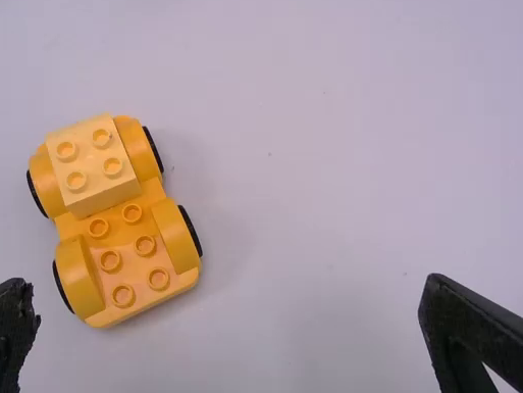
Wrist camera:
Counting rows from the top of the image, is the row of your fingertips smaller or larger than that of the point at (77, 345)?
smaller
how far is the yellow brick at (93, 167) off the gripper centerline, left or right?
left 5.8 centimetres
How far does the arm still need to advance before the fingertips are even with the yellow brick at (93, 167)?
8.3 centimetres
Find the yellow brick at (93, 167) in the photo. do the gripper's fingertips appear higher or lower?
lower
